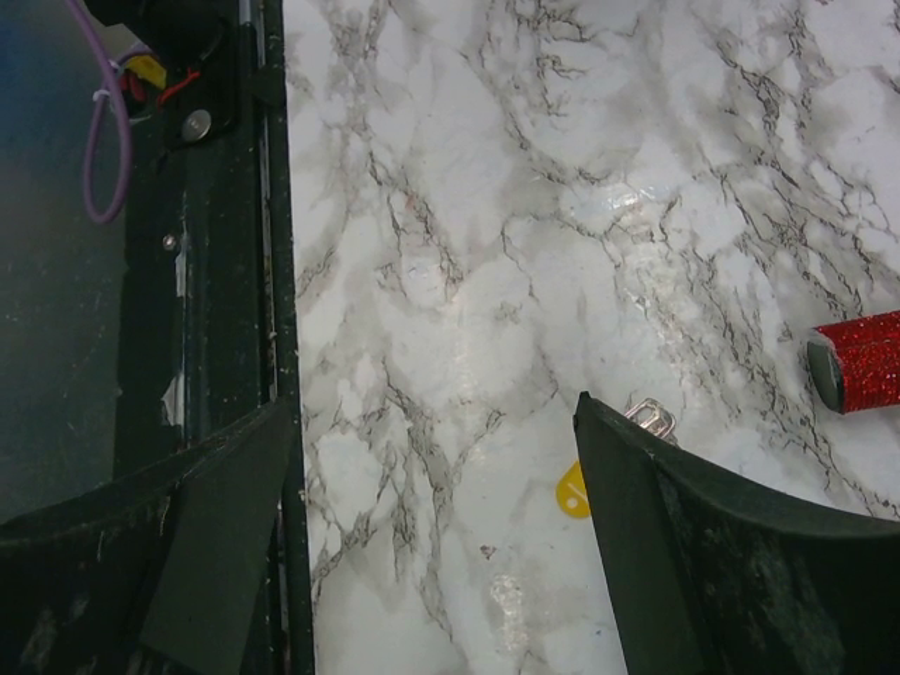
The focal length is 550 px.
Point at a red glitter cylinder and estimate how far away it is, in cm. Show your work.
Location: (854, 355)
Edges: (851, 321), (864, 409)
Size in the image = √((864 − 851)² + (409 − 321)²) = 89 px
Physical size ≈ 3.7 cm
Distance from the camera = focal length × physical size / size in the image = 550 × 3.7 / 89 = 22.9 cm
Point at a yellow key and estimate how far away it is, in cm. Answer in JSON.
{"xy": [648, 414], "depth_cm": 27.9}
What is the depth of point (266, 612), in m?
0.321
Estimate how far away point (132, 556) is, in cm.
7.6
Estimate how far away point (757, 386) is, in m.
0.266
